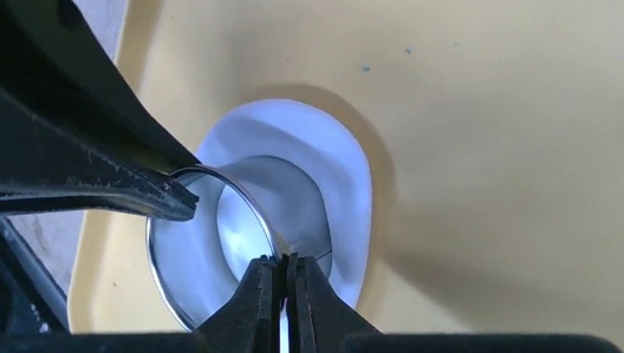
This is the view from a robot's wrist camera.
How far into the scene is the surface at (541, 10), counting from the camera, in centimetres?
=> 12.1 centimetres
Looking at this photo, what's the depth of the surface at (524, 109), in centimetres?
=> 12.7 centimetres
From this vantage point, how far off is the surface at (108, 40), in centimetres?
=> 22.6 centimetres
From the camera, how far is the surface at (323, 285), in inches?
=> 4.3 inches
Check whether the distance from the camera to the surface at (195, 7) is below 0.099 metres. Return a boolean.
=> false
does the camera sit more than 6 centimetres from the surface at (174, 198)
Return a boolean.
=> true
